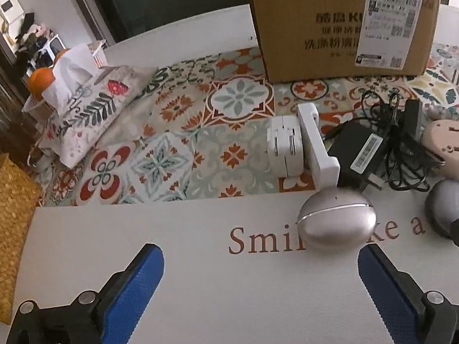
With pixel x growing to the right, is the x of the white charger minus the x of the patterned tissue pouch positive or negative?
positive
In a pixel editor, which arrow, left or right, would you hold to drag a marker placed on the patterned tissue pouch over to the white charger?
right
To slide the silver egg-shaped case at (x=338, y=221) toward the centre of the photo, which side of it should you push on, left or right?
right
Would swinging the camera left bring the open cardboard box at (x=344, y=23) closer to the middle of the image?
no
